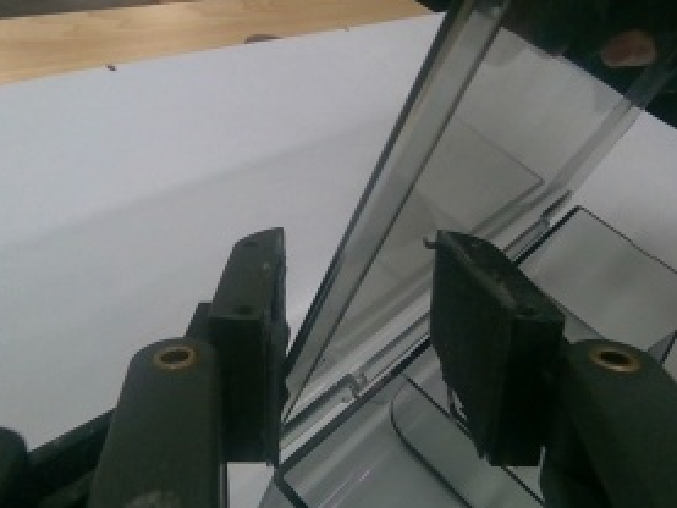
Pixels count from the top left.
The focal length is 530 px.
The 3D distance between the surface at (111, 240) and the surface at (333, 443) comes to 11 cm.
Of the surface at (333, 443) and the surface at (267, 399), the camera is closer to the surface at (267, 399).
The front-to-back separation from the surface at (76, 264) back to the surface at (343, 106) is 14 cm.
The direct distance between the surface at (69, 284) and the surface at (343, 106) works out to 21 cm.
